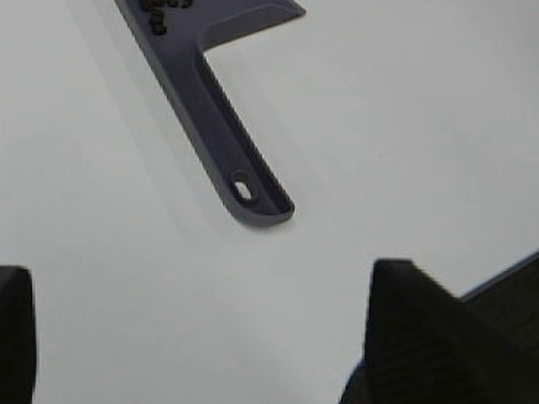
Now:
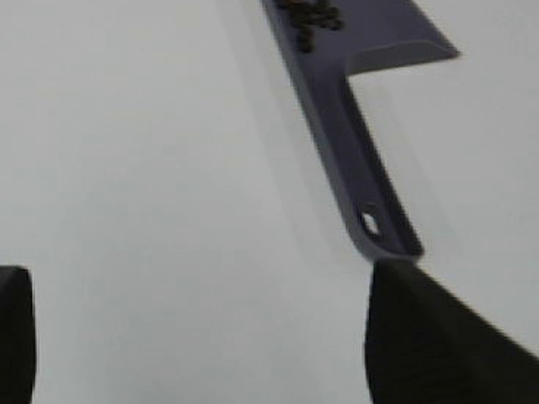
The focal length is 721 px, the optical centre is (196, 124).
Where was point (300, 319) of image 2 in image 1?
[187, 296]
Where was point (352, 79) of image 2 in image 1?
[207, 54]
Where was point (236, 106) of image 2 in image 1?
[98, 98]
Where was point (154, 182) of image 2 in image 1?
[25, 189]
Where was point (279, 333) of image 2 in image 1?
[168, 313]
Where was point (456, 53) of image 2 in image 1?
[302, 12]
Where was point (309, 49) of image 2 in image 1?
[163, 30]
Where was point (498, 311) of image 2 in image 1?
[369, 250]
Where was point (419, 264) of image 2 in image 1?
[292, 220]
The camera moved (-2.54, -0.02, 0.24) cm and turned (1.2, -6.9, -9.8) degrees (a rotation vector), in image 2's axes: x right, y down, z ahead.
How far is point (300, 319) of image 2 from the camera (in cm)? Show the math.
Same point in image 1: (187, 296)
Lens distortion: small
With the camera's turn undone = (187, 296) rotated by (-1.2, 6.9, 9.8) degrees = (243, 316)
Disparity in x = 243 - 300 = -57 px
Pixels from centre = 243 - 196 = 47 px
Depth = (focal length · move right - pixels from centre · move ahead) / disparity = (721 · (-2.54) - 47 · 0.24) / (-57) = (-1831.34 - 11.28) / (-57) = -1842.62 / (-57) = 32.3 cm
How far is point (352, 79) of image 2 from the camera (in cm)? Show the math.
Same point in image 1: (207, 54)
Lens distortion: small
With the camera's turn undone = (207, 54) rotated by (-1.2, 6.9, 9.8) degrees = (305, 79)
Disparity in x = 305 - 352 = -47 px
Pixels from centre = 305 - 196 = 109 px
Depth = (focal length · move right - pixels from centre · move ahead) / disparity = (721 · (-2.54) - 109 · 0.24) / (-47) = (-1831.34 - 26.16) / (-47) = -1857.5 / (-47) = 39.5 cm
